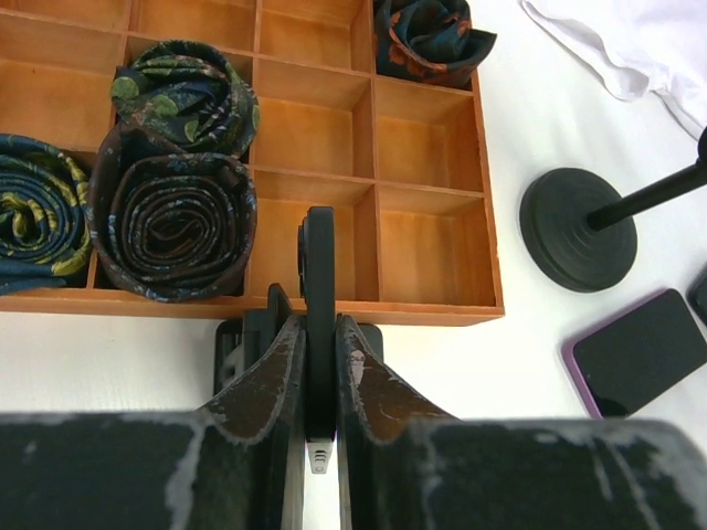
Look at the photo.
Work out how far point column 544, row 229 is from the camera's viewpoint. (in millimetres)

400 millimetres

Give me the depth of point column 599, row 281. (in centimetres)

40.6 centimetres

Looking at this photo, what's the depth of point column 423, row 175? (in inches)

15.3 inches

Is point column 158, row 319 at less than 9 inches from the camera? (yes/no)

no

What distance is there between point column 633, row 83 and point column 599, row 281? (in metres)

0.231 metres

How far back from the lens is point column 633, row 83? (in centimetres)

49.6 centimetres

